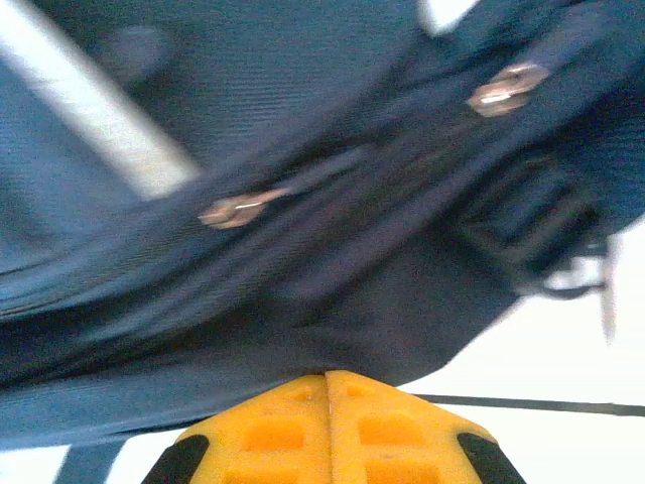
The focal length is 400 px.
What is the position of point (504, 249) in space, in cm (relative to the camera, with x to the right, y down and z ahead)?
(5.0, 0.1, 11.0)

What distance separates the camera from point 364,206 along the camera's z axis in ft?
0.355

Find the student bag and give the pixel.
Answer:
(302, 252)

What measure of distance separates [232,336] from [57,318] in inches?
1.77

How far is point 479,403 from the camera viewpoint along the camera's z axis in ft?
0.483

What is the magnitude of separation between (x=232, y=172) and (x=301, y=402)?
58mm

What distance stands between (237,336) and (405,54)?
0.091 m

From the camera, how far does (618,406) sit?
0.459ft

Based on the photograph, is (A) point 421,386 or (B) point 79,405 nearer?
(B) point 79,405

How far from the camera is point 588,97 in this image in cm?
11.0

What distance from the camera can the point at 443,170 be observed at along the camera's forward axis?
110 mm

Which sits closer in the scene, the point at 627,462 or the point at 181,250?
the point at 181,250

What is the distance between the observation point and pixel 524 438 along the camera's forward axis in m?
0.144

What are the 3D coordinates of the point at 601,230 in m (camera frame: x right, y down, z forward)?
(0.079, -0.004, 0.111)

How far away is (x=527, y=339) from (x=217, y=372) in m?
0.112

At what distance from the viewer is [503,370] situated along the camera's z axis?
147 millimetres

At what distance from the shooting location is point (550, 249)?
110 millimetres
